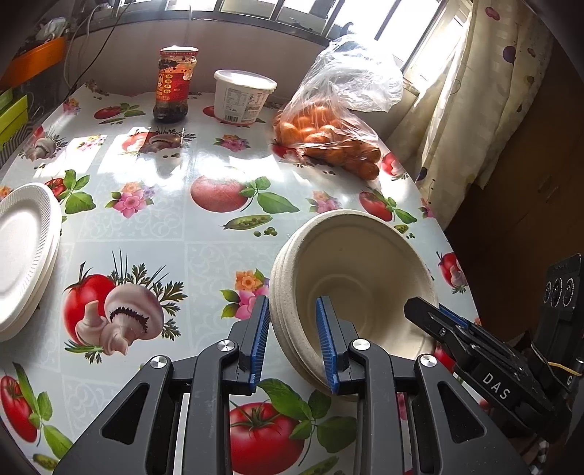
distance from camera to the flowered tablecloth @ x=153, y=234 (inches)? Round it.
7
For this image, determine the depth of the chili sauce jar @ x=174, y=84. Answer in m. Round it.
0.25
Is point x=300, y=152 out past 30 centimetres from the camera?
yes
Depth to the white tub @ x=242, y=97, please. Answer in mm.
316
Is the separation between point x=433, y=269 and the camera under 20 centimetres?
no
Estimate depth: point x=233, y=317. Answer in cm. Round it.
17
